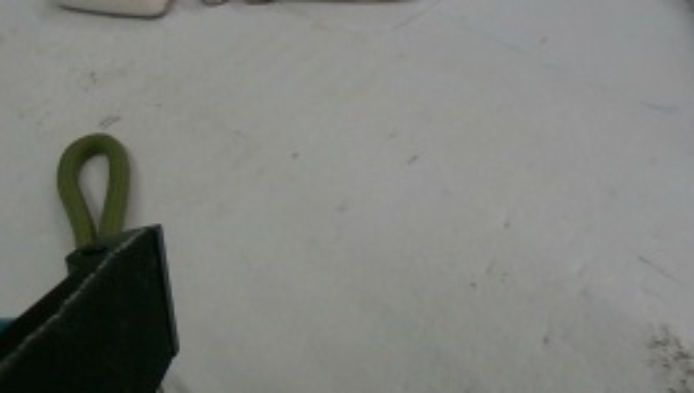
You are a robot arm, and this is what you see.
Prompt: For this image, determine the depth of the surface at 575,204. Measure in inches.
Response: 7.4 in

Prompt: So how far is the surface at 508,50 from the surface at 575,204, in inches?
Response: 3.3 in

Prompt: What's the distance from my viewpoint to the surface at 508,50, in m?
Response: 0.241 m

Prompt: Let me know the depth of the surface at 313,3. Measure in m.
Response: 0.276 m

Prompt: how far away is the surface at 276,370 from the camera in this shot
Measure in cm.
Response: 16.3 cm

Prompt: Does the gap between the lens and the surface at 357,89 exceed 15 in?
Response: nope

